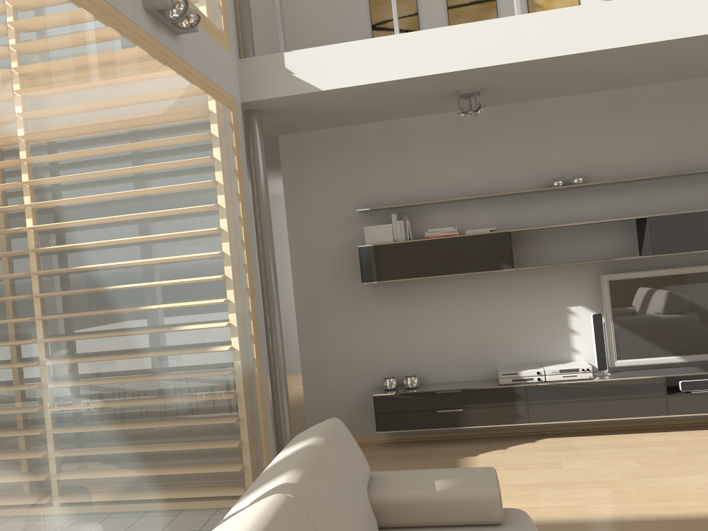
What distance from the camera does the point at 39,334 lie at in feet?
6.48

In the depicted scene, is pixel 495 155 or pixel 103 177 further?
pixel 495 155

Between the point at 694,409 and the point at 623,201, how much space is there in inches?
65.3

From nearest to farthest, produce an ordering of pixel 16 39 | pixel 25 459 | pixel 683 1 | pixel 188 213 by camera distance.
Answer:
pixel 25 459
pixel 16 39
pixel 188 213
pixel 683 1

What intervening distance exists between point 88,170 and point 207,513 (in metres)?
1.79

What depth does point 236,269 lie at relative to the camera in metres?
3.83

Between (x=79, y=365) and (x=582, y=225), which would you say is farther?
(x=582, y=225)

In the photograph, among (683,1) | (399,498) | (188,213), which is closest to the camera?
(399,498)

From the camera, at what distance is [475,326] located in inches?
200

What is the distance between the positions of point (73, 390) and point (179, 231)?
3.72 ft

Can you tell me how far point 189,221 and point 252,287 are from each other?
0.99m

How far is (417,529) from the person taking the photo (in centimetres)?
243

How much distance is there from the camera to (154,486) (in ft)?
8.49

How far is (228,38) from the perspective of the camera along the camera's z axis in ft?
13.5

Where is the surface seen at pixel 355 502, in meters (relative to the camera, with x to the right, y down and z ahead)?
(0.01, 0.86, 2.23)

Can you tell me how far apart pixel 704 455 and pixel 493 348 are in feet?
5.40

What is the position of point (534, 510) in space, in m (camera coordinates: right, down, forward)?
(1.03, 1.40, 3.51)

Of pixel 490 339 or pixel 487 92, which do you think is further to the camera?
pixel 490 339

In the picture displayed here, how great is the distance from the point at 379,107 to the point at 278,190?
164 inches

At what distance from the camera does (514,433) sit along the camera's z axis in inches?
198

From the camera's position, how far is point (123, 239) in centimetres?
254

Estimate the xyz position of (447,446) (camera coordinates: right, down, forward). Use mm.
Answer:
(746, 1441, 4886)

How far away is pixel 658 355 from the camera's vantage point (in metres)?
4.78
